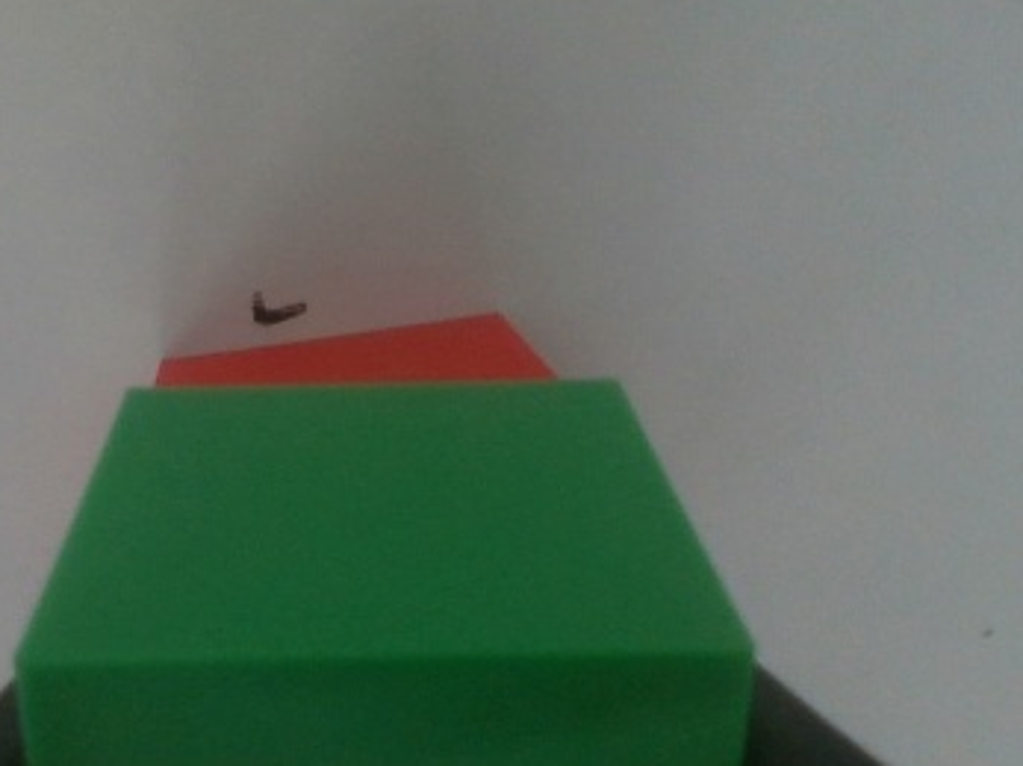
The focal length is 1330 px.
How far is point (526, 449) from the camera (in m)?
0.14
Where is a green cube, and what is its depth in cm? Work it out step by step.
Position in the image: (387, 649)
Endpoints: (19, 670), (750, 670)
Size in the image = 750 - 19 = 731 px
True size ~ 5.6 cm
Depth = focal length * true size / size in the image = 1330 * 5.6 / 731 = 10.2 cm
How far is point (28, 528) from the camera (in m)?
0.19
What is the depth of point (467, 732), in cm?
10.3
